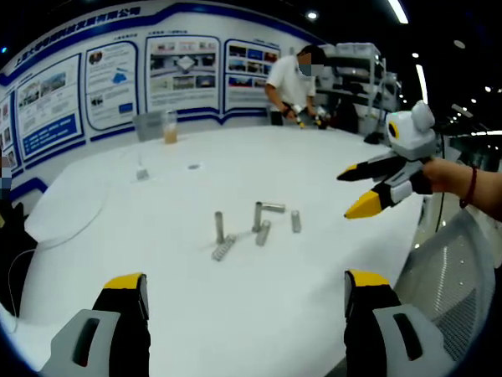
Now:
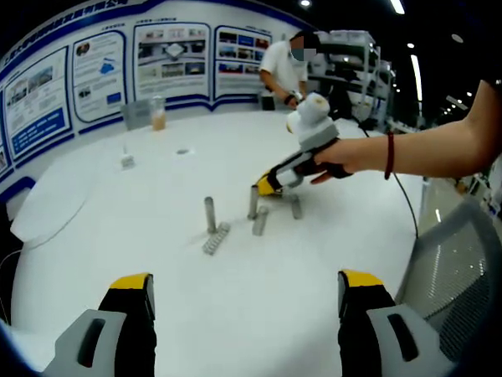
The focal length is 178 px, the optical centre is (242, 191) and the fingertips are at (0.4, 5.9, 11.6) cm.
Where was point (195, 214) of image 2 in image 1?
[204, 226]
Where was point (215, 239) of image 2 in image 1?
[222, 248]
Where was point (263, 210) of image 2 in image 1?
[267, 224]
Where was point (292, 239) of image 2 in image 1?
[293, 250]
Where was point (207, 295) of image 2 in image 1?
[214, 296]
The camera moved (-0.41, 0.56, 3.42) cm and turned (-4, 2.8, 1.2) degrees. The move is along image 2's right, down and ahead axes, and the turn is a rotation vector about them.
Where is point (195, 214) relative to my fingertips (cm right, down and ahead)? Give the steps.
Same point in image 1: (204, 226)
Lens distortion: small
Corrected for the turn = (204, 226) rotated by (4, -2.8, -1.2) degrees = (196, 214)
Disparity in x = 196 - 195 = 1 px, too small to triangulate
Depth by eye: about 28.3 cm
Right of the camera: about -7.8 cm
Down from the camera: about 3.9 cm
Offset = (right, down, depth) - fingertips = (-7.8, 3.9, 28.3) - (0.4, 5.9, 11.6) = (-8.2, -2.0, 16.7) cm
Would closing now pinch that exact spot? no
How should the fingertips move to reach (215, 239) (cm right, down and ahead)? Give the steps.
Same point in image 1: (222, 248)
Lens distortion: small
Corrected for the turn = (222, 248) rotated by (4, -2.8, -1.2) degrees = (215, 235)
Disparity in y = 235 - 239 = -4 px, too small to triangulate
Depth by eye: about 23.6 cm
Right of the camera: about -3.8 cm
Down from the camera: about 6.7 cm
Offset = (right, down, depth) - fingertips = (-3.8, 6.7, 23.6) - (0.4, 5.9, 11.6) = (-4.2, 0.8, 12.0) cm
Would closing now pinch that exact spot? no
